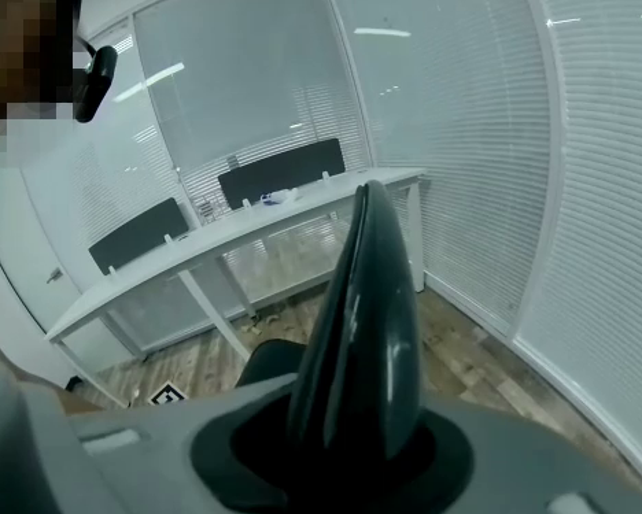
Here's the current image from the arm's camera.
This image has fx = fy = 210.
**Question:** How far back from the lens is the spot at 227,352 (cm)? Round it.
**Answer:** 127 cm.

**Question:** Compute the depth of the spot at 350,141 in camera coordinates. (Unit: cm) Round it.
**Answer:** 136 cm.

**Question:** What's farther from the viewpoint: the spot at 508,328 or the spot at 165,225?
**Answer:** The spot at 165,225.

**Question:** What's the distance from my viewpoint to the spot at 213,320 (cm)? Round it.
**Answer:** 92 cm.

**Question:** Is the gap between the camera and the spot at 450,150 smaller than 40 cm?
**Answer:** No.

**Question:** What's the camera's distance to the spot at 520,354 (cm)? Round it.
**Answer:** 63 cm.

